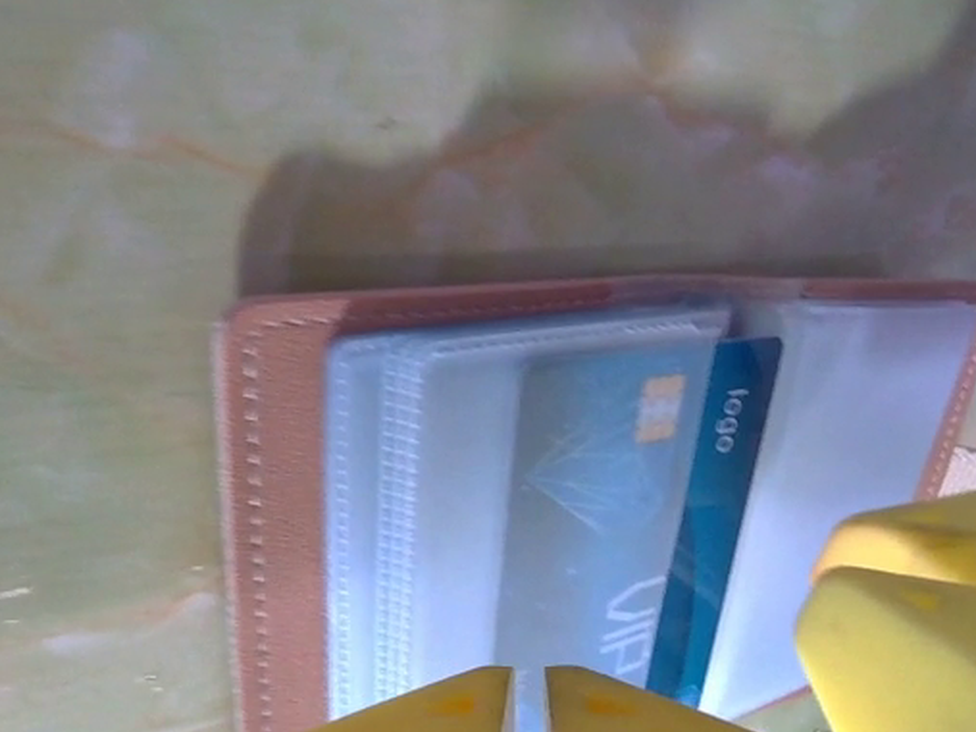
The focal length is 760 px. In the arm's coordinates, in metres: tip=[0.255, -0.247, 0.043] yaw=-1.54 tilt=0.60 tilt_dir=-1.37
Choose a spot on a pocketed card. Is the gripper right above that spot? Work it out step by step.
Pocketed card: pixel (607, 424)
Where the gripper would land: (452, 576)
Offset right in the picture ≈ 0.026 m
Offset up in the picture ≈ 0.019 m
Picture right, in the arm's axes = (cos(yaw), sin(yaw)) = (cos(-1.54), sin(-1.54)) = (0.031, -1.000)
Picture up, in the arm's axes = (-sin(yaw), cos(yaw)) = (1.000, 0.031)
Move = offset right * picture right + offset up * picture up = 0.026 * (0.031, -1.000) + 0.019 * (1.000, 0.031) = (0.020, -0.025) m
Target = tip + move = (0.255, -0.247) + (0.020, -0.025) = (0.275, -0.272) m
Distance to move = sqrt(0.020^2 + (-0.025)^2) = 0.032 m
Lined up (within 0.02 m)? 0.032 >= 0.02, so no
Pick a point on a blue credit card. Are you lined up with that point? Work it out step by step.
Blue credit card: pixel (744, 370)
Where the gripper would land: (452, 576)
Offset right in the picture ≈ 0.055 m
Offset up in the picture ≈ 0.022 m
Picture right, in the arm's axes = (cos(yaw), sin(yaw)) = (cos(-1.54), sin(-1.54)) = (0.031, -1.000)
Picture up, in the arm's axes = (-sin(yaw), cos(yaw)) = (1.000, 0.031)
Move = offset right * picture right + offset up * picture up = 0.055 * (0.031, -1.000) + 0.022 * (1.000, 0.031) = (0.024, -0.054) m
Target = tip + move = (0.255, -0.247) + (0.024, -0.054) = (0.279, -0.301) m
Distance to move = sqrt(0.024^2 + (-0.054)^2) = 0.059 m
Lined up (within 0.02 m)? 0.059 >= 0.02, so no
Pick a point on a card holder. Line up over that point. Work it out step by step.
Card holder: pixel (274, 366)
Where the gripper would land: (452, 576)
Offset right in the picture ≈ -0.020 m
Offset up in the picture ≈ 0.034 m
Picture right, in the arm's axes = (cos(yaw), sin(yaw)) = (cos(-1.54), sin(-1.54)) = (0.031, -1.000)
Picture up, in the arm's axes = (-sin(yaw), cos(yaw)) = (1.000, 0.031)
Move = offset right * picture right + offset up * picture up = -0.020 * (0.031, -1.000) + 0.034 * (1.000, 0.031) = (0.033, 0.021) m
Target = tip + move = (0.255, -0.247) + (0.033, 0.021) = (0.288, -0.226) m
Distance to move = sqrt(0.033^2 + 0.021^2) = 0.039 m
Lined up to begin with (within 0.02 m)? 0.039 >= 0.02, so no
